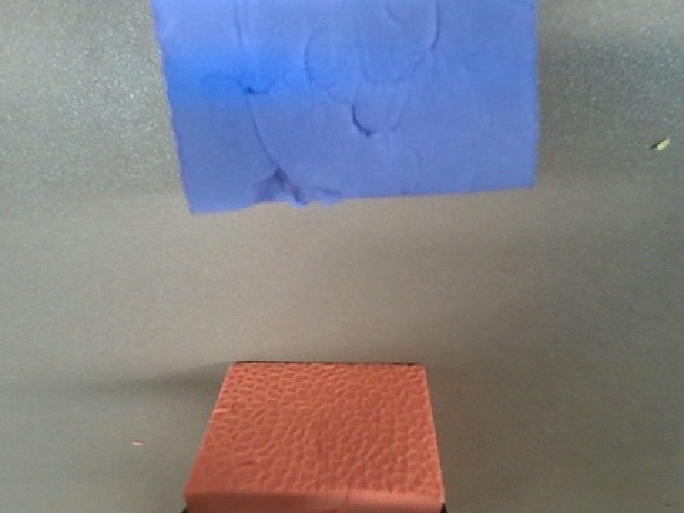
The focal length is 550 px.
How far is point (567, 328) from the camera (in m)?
0.167
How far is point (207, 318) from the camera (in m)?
0.167
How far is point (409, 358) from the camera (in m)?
0.171
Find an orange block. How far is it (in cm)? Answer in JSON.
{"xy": [315, 489], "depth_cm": 11.9}
